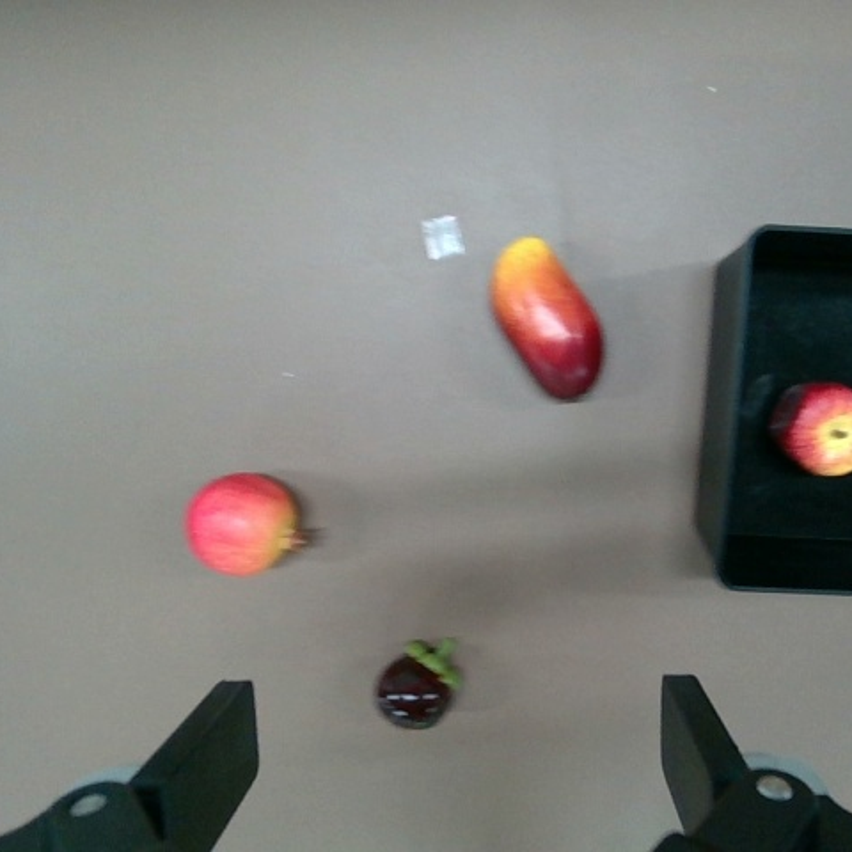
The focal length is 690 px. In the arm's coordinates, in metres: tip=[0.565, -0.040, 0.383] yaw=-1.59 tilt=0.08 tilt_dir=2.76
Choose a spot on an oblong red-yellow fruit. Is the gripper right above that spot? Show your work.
Oblong red-yellow fruit: at (549, 323)
Spot straight below the gripper: (506, 434)
Gap right in the image ~ 0.032 m
Gap up in the image ~ 0.087 m
Image right, in the arm's axes = (cos(yaw), sin(yaw)) = (cos(-1.59), sin(-1.59)) = (-0.019, -1.000)
Image up, in the arm's axes = (-sin(yaw), cos(yaw)) = (1.000, -0.019)
Move = gap right * image right + gap up * image up = 0.032 * (-0.019, -1.000) + 0.087 * (1.000, -0.019) = (0.086, -0.034) m
New position = tip + move = (0.565, -0.040) + (0.086, -0.034) = (0.651, -0.074) m
Length of the move = sqrt(0.086**2 + (-0.034)**2) = 0.092 m
Lined up (within 0.02 m)? 0.092 >= 0.02, so no
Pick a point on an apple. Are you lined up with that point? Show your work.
Apple: at (826, 426)
Spot straight below the gripper: (506, 434)
Gap right in the image ~ 0.227 m
Gap up in the image ~ 0.011 m
Image right, in the arm's axes = (cos(yaw), sin(yaw)) = (cos(-1.59), sin(-1.59)) = (-0.019, -1.000)
Image up, in the arm's axes = (-sin(yaw), cos(yaw)) = (1.000, -0.019)
Move = gap right * image right + gap up * image up = 0.227 * (-0.019, -1.000) + 0.011 * (1.000, -0.019) = (0.007, -0.227) m
New position = tip + move = (0.565, -0.040) + (0.007, -0.227) = (0.572, -0.267) m
Length of the move = sqrt(0.007**2 + (-0.227)**2) = 0.227 m
Lined up (within 0.02 m)? 0.227 >= 0.02, so no
